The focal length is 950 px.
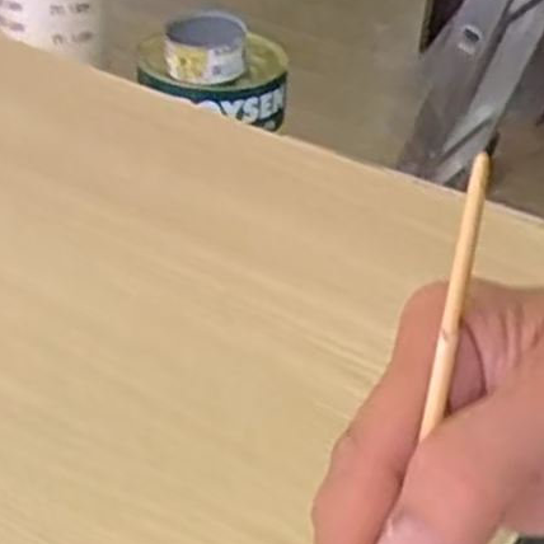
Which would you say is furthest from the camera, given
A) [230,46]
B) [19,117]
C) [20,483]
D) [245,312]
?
[230,46]

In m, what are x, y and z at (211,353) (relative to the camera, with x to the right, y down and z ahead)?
(-0.025, 0.034, 0.393)

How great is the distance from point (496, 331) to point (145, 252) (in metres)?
0.26

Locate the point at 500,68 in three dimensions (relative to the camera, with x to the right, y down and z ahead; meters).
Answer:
(0.402, -0.353, 1.732)

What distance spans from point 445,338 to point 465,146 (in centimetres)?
167.3

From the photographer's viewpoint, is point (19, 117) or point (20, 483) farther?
point (19, 117)

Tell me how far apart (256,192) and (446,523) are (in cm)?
33.3

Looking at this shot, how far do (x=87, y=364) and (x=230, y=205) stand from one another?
5.53 inches

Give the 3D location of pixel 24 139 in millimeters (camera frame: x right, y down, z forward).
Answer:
(-133, -70, 533)

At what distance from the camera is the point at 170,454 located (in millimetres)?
341

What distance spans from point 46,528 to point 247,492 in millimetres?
69

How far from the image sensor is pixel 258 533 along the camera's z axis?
0.31 meters

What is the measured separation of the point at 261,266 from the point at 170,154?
0.11 metres

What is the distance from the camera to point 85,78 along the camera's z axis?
1.937 feet

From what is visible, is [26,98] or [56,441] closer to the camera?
[56,441]

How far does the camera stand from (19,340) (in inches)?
15.53

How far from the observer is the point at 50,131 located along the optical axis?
1.762 feet

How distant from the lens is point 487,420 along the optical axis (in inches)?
7.53

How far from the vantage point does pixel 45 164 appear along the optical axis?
514 millimetres

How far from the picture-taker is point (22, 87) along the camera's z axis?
0.57m

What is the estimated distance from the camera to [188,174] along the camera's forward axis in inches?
20.35

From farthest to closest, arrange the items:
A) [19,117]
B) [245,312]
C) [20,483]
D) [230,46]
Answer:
[230,46]
[19,117]
[245,312]
[20,483]

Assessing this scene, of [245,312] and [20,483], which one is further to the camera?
[245,312]
